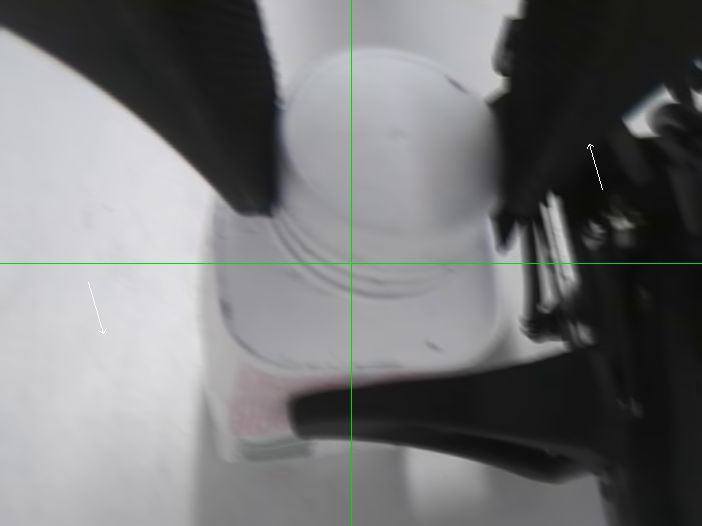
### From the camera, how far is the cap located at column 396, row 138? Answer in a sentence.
The depth is 11.7 centimetres.

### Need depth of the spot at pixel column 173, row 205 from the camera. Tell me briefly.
Estimated at 23.7 centimetres.

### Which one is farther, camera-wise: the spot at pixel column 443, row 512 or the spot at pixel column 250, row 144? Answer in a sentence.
That's the spot at pixel column 443, row 512.

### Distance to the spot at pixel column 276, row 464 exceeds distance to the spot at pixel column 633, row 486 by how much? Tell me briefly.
By about 4.8 centimetres.

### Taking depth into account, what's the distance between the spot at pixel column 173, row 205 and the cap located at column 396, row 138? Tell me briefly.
Estimated: 13.8 centimetres.

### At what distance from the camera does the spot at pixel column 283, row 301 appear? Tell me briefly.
Depth: 12.9 centimetres.

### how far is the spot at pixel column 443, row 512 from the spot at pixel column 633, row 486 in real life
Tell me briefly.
About 6.8 centimetres apart.

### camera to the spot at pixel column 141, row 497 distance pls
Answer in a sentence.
It's about 18.6 centimetres away.

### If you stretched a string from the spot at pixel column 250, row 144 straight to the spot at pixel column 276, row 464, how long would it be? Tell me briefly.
roughly 12.5 centimetres

